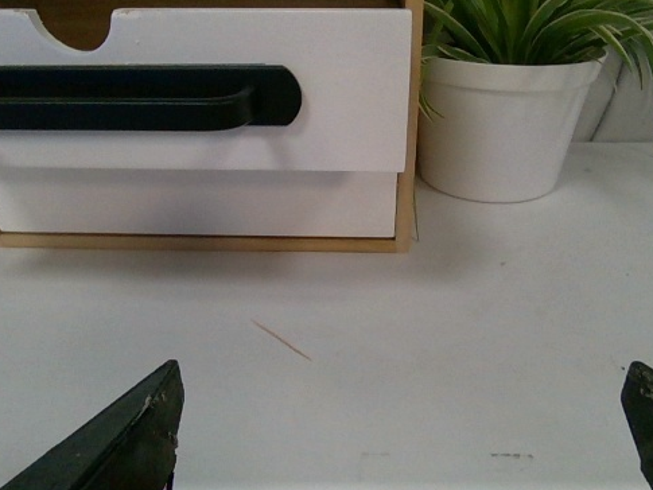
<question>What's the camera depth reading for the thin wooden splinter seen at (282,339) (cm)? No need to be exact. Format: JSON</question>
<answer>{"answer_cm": 35}</answer>
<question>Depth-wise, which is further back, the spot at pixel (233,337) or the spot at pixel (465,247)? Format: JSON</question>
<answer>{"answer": "spot at pixel (465,247)"}</answer>
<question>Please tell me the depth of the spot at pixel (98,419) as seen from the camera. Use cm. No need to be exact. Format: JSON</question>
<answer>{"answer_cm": 8}</answer>
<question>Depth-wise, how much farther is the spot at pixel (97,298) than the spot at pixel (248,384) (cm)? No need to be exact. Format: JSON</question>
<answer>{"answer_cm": 8}</answer>
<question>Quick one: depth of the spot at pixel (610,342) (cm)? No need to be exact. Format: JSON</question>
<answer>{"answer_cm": 33}</answer>
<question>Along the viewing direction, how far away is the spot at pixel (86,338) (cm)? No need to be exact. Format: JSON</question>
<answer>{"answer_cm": 36}</answer>
